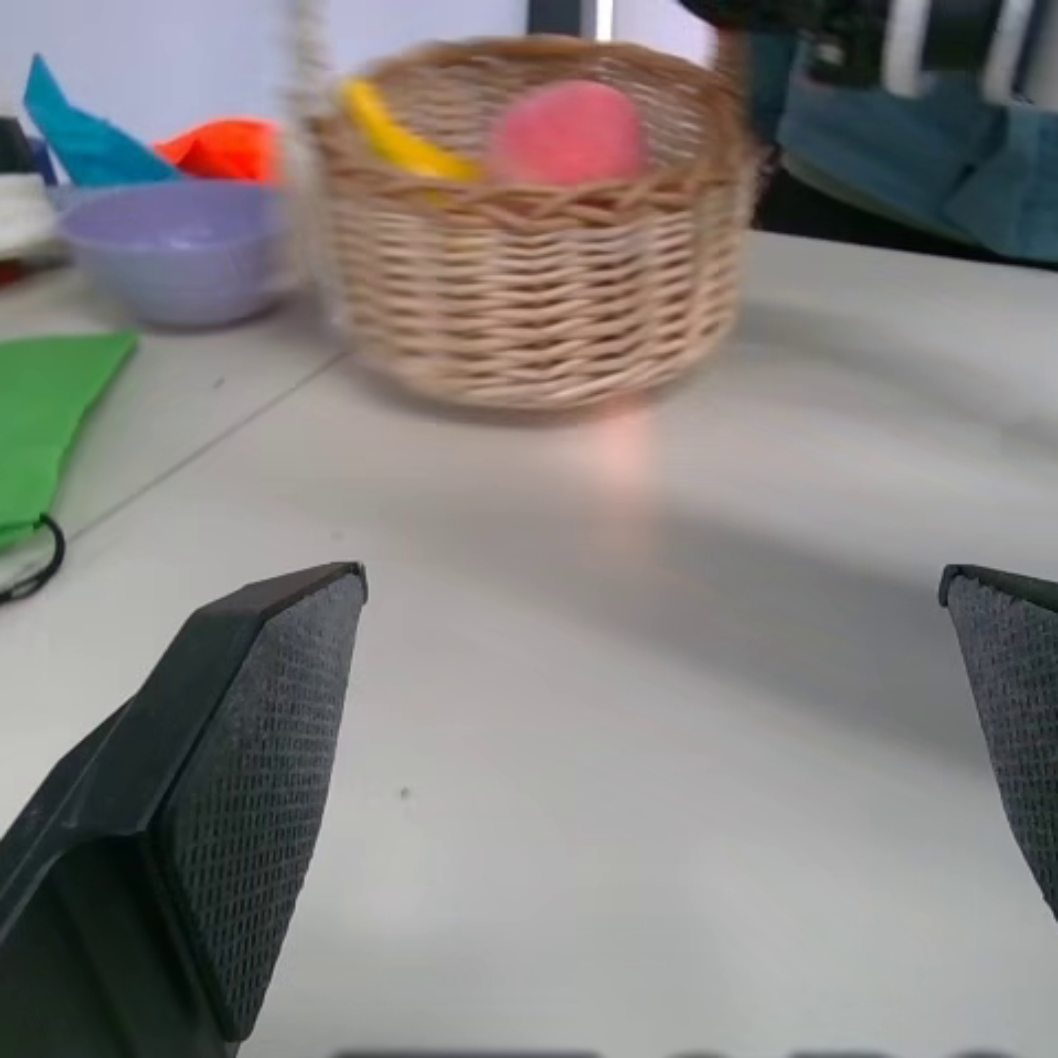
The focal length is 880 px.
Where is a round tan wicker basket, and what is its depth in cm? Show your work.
Position in the image: (492, 296)
Endpoints: (316, 192), (740, 252)
Size in the image = sqrt((740 - 316)^2 + (252 - 192)^2) = 428 px
Physical size ≈ 18.5 cm
Distance from the camera = focal length * physical size / size in the image = 880 * 18.5 / 428 = 38.0 cm
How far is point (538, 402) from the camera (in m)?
0.38
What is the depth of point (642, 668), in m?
0.27
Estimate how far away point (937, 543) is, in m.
0.33
